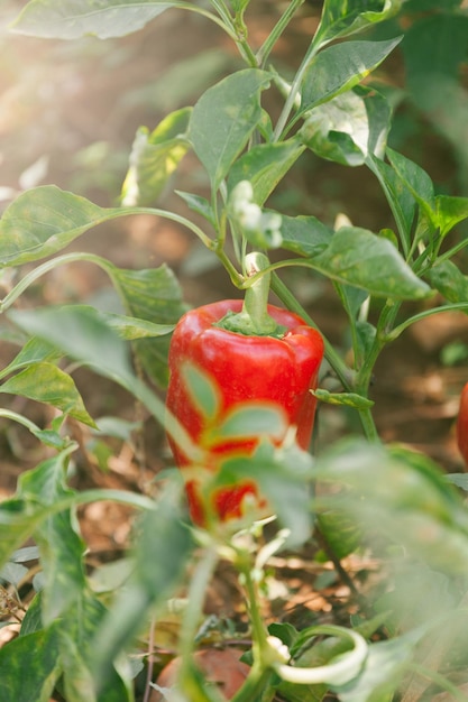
- the dark green leaf near <146, 578> z distance from camera: 17.7 inches
- sensor-to-thin stalk near <195, 604> distance: 18.7 inches
- spatial distance the thin stalk near <195, 604> to the light green leaf near <56, 537>: 3.5 inches
- the light green leaf near <56, 537> camera depth: 21.2 inches
- 3D distance between point <119, 26> and the pepper stem near <254, 303>: 6.6 inches
